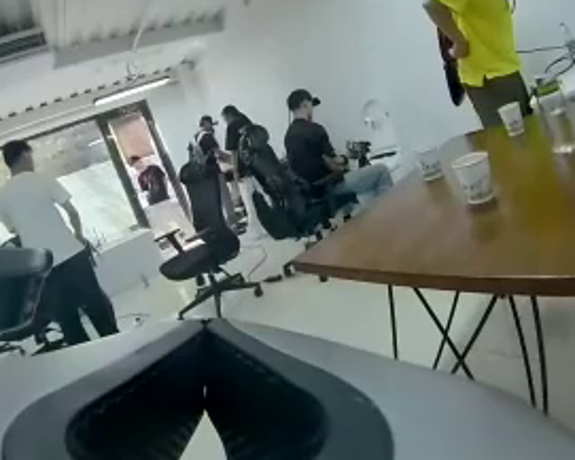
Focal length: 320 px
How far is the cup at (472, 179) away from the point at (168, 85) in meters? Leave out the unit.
4.75
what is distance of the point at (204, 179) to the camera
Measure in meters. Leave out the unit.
2.24
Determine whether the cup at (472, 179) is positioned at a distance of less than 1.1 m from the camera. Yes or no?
yes
